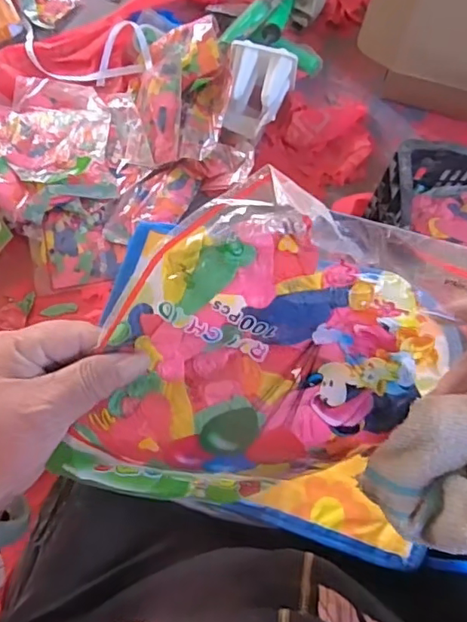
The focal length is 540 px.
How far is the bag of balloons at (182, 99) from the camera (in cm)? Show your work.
Endpoints: (196, 20), (196, 160)
True size ≈ 24.4 cm
Size in the image = 160 − 20 = 140 px
Distance = focal length × true size / size in the image = 540 × 24.4 / 140 = 94.1 cm
